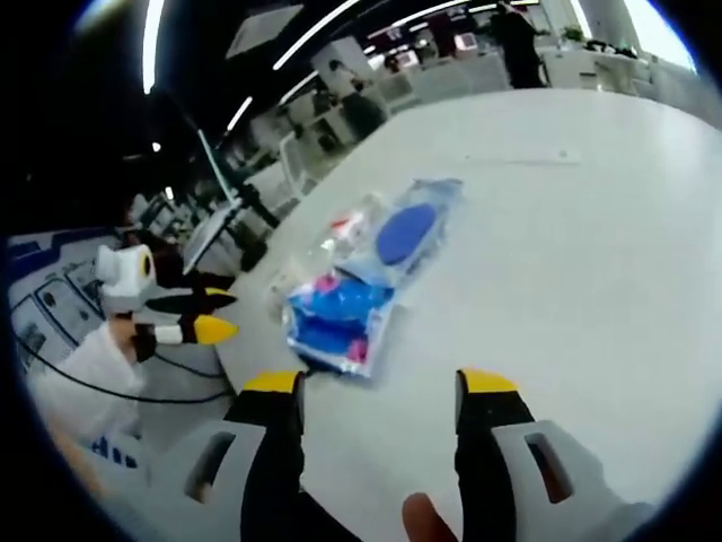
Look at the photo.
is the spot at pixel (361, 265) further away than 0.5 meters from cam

No

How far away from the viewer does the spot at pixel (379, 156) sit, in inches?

25.8 inches

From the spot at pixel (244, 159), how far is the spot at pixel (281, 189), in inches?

128.0 inches

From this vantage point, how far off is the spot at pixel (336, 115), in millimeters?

3554 millimeters

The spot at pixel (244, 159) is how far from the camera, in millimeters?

4025 millimeters

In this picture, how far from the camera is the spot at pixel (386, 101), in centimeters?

232.6 centimeters

